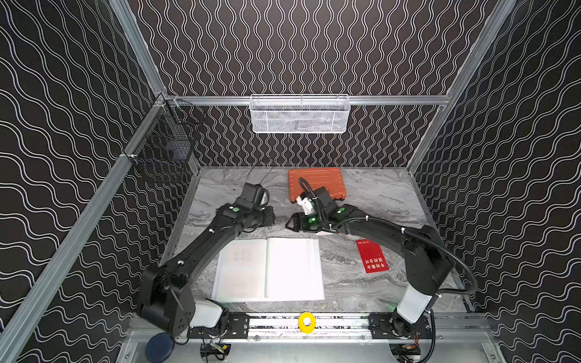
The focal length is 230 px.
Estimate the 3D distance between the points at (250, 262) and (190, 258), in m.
0.485
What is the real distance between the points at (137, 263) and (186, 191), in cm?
46.0
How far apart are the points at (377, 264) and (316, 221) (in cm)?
35.8
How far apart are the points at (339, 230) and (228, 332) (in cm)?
50.2
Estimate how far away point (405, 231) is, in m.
0.512
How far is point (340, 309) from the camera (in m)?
0.800
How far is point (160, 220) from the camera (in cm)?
95.6
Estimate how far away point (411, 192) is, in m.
1.132
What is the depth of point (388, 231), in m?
0.537
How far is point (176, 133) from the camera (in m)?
1.049
